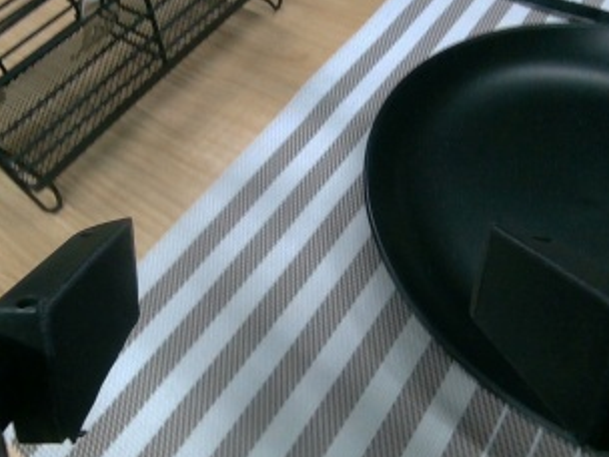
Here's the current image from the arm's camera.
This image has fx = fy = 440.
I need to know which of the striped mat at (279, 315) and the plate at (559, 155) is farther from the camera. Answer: The plate.
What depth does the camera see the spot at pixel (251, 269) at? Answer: Roughly 0.202 meters.
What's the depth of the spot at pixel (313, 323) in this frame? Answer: Roughly 0.189 meters.
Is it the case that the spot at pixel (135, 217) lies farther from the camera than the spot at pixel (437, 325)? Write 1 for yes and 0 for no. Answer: 1
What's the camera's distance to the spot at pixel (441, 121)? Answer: Roughly 0.229 meters.
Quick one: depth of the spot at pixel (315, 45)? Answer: Roughly 0.279 meters.
